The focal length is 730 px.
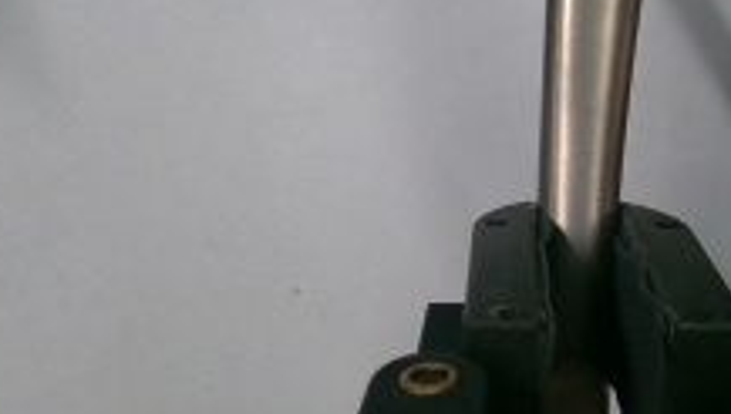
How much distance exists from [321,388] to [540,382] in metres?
0.089

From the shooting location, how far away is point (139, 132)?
0.574 ft

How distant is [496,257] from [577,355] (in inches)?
0.62

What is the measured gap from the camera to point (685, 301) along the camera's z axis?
0.068 meters

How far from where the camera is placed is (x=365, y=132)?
0.163 m

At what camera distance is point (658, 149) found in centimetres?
14.8

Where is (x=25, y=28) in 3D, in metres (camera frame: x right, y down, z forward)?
(-0.078, -0.042, 0.188)

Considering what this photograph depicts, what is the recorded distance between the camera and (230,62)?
174mm

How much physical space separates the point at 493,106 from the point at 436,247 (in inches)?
1.32

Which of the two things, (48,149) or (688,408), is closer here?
(688,408)

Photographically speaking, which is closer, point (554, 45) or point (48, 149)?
point (554, 45)

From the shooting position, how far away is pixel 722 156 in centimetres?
14.4

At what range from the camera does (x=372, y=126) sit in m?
0.163

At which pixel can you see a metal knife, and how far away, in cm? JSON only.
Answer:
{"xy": [594, 21], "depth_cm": 7.9}

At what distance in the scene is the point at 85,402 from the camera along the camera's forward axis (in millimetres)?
163

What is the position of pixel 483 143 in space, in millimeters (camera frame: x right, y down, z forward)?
(26, -14, 157)

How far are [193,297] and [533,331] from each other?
0.353ft
